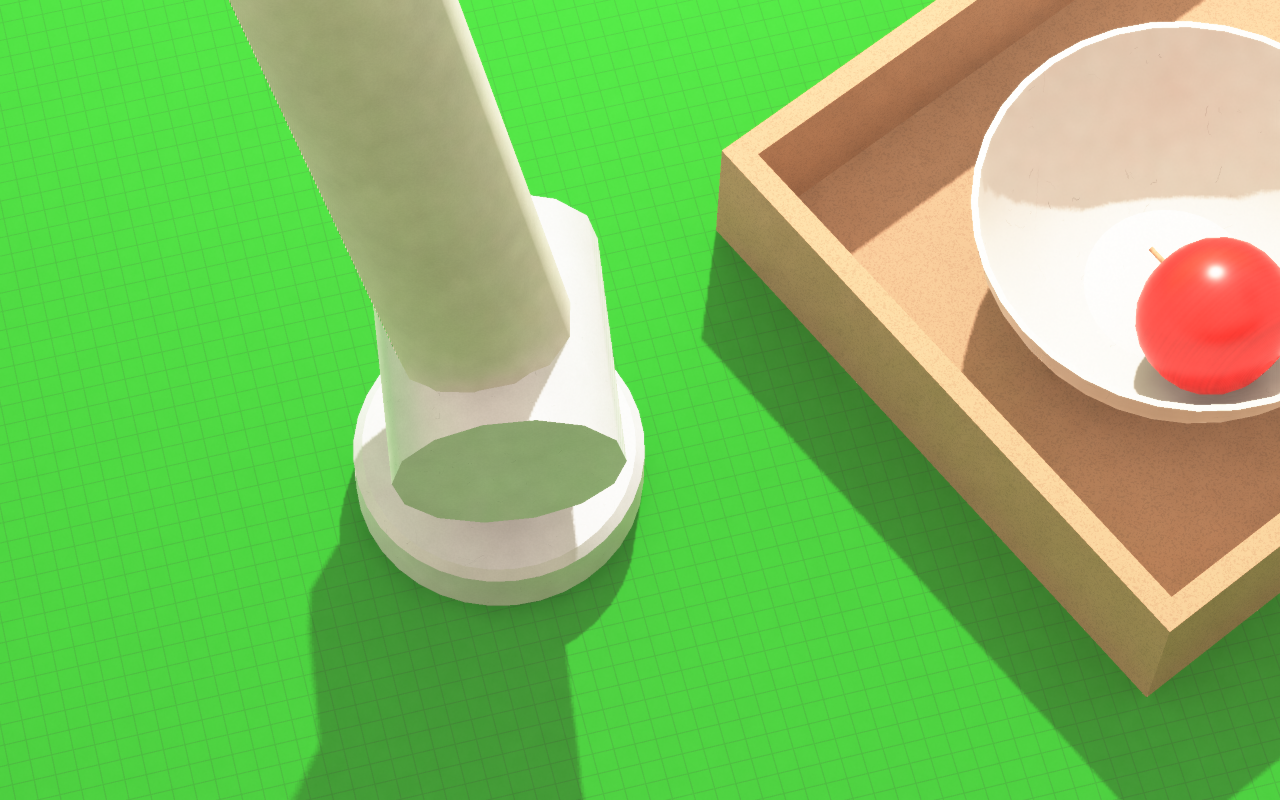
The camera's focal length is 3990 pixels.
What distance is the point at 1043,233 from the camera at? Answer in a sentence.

From where the picture was taken, the point at 1043,233 is about 1.85 metres away.

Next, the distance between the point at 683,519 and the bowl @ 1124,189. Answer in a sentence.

The Euclidean distance from the point at 683,519 to the bowl @ 1124,189 measures 0.27 metres.

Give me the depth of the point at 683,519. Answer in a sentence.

The distance from the camera to the point at 683,519 is 1.80 metres.

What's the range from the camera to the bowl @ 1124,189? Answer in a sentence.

The bowl @ 1124,189 appears at a camera distance of 1.87 metres.

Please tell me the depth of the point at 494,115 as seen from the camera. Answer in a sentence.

The point at 494,115 has a depth from the camera of 1.51 metres.

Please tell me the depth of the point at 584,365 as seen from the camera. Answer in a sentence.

From where the picture was taken, the point at 584,365 is about 1.66 metres away.

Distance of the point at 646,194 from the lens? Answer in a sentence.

From the lens, the point at 646,194 is about 1.87 metres away.

